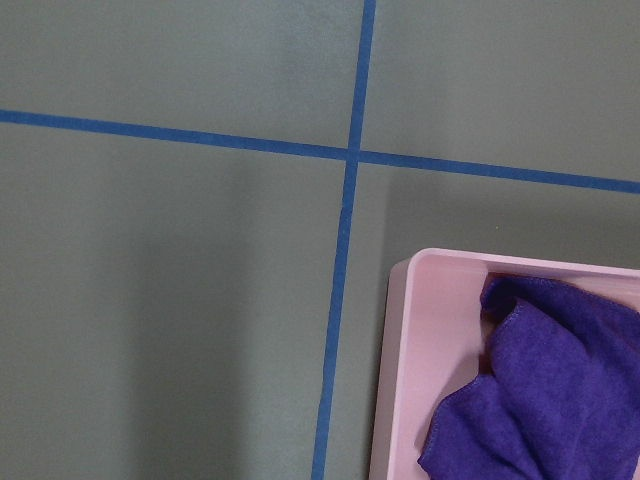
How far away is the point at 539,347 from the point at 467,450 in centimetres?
10.0

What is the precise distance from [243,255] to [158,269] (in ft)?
0.227

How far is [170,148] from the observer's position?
1.242 ft

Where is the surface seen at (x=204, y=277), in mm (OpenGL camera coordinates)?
(-95, -32, -376)

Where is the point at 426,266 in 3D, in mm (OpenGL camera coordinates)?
(86, -23, -379)

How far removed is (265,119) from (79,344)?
0.773 ft

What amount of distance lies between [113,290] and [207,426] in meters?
0.133

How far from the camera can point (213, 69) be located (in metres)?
0.382

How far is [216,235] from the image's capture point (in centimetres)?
37.8

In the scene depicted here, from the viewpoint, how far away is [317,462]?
1.230 ft

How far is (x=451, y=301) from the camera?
38.0 centimetres

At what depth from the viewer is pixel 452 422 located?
1.201ft

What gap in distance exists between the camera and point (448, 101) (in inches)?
15.31

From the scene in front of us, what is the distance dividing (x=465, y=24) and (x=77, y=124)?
0.333m

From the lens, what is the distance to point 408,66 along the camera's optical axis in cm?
38.9

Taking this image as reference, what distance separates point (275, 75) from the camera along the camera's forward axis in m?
0.384

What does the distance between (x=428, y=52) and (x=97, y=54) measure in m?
0.274

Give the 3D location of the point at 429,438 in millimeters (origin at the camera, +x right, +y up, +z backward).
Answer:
(85, -157, -362)
